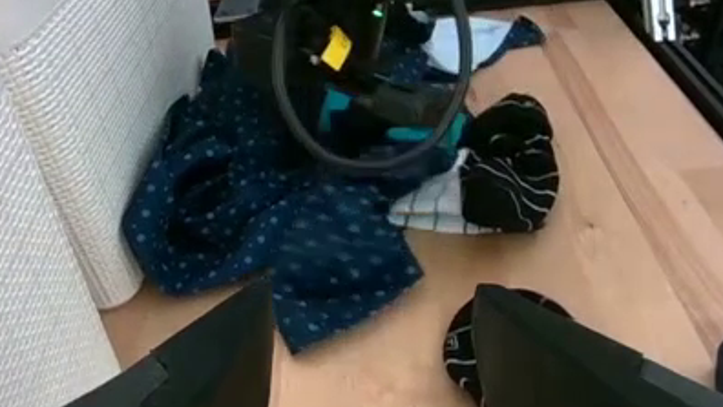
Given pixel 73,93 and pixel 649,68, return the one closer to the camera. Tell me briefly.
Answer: Closer: pixel 73,93
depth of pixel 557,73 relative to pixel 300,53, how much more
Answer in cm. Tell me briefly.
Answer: Estimated 25.8 cm.
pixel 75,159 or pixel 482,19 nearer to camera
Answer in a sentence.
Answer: Pixel 75,159 is in front.
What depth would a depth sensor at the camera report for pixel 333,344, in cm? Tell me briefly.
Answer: About 37.7 cm.
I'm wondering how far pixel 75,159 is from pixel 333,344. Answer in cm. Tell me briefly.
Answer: About 19.1 cm apart.
